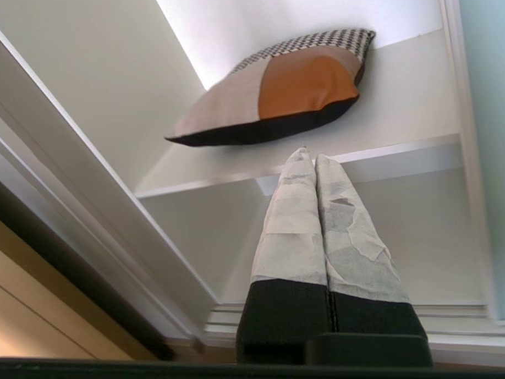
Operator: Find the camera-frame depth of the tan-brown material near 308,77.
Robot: 615 mm.
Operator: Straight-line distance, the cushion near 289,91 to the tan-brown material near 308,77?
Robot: 41 mm.
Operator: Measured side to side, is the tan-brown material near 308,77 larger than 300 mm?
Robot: No.
